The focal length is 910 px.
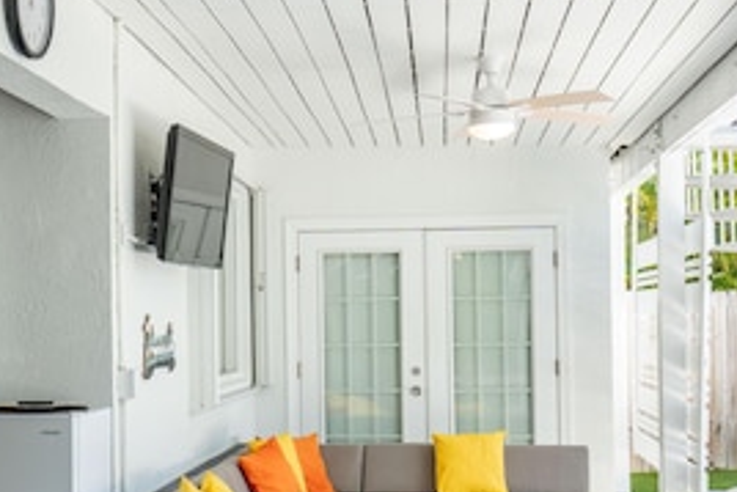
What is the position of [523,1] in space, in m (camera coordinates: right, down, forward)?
(0.60, -0.95, 3.72)

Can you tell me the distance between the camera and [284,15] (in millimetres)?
3802

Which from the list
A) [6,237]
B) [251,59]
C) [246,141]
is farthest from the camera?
[246,141]

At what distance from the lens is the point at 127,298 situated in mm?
3865

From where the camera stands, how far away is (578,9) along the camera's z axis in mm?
3834

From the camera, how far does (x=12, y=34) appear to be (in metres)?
2.89

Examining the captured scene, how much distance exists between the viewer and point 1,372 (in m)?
3.64

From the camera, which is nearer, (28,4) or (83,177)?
(28,4)

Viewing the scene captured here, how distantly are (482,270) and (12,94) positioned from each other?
158 inches

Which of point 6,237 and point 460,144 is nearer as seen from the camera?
point 6,237

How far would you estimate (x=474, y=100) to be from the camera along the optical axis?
15.0 feet

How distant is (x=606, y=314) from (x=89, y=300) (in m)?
4.18

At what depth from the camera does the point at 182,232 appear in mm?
4281

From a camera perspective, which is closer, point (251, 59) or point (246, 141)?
point (251, 59)

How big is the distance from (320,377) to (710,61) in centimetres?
354

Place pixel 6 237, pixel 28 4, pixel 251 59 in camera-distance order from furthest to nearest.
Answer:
1. pixel 251 59
2. pixel 6 237
3. pixel 28 4

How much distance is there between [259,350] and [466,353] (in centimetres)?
152

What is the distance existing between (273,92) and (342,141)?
1.56 metres

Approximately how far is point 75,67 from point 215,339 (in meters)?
2.32

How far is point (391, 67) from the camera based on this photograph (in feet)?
15.2

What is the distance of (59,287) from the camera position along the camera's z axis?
3.65m

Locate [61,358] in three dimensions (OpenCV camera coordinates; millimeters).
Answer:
(-1245, 461, 3619)

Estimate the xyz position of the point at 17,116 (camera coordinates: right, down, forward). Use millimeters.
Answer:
(-1444, -523, 3753)
